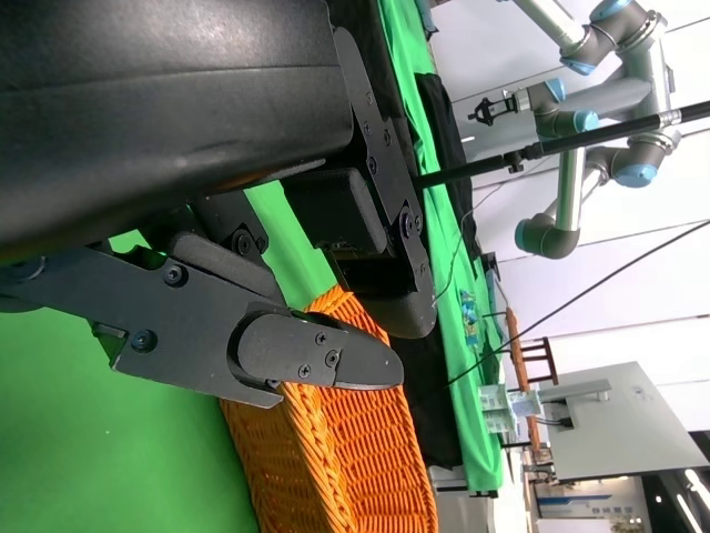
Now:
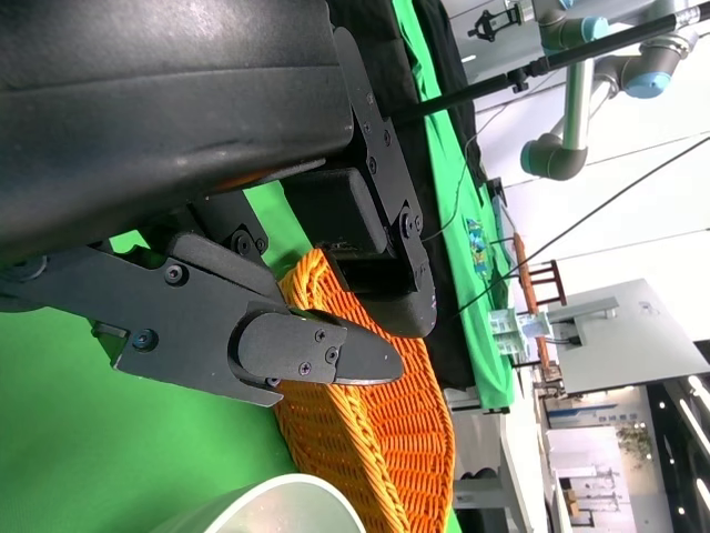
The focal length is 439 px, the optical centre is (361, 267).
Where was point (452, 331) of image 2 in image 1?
[440, 403]
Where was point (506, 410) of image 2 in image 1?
[494, 494]
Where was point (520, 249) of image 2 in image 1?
[513, 324]
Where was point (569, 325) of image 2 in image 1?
[561, 406]
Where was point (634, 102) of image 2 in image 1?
[623, 190]
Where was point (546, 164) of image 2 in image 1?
[539, 242]
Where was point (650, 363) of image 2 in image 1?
[645, 452]
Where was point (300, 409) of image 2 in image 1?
[274, 478]
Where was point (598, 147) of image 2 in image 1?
[590, 230]
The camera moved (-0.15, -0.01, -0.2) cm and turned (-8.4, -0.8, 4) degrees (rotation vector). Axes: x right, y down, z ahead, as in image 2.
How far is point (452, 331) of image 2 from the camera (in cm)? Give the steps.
In image 1: (440, 403)
Lens distortion: small
Corrected for the turn = (440, 403) rotated by (8.4, 0.8, -4) degrees = (450, 330)
Parallax in x = 450 - 452 = -2 px, too small to triangulate
Depth by eye ≈ 92.1 cm
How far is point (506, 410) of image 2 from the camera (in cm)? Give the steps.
In image 1: (494, 494)
Lens distortion: small
Corrected for the turn = (494, 494) rotated by (8.4, 0.8, -4) degrees = (505, 409)
Parallax in x = 505 - 506 = -1 px, too small to triangulate
Depth by eye ≈ 97.0 cm
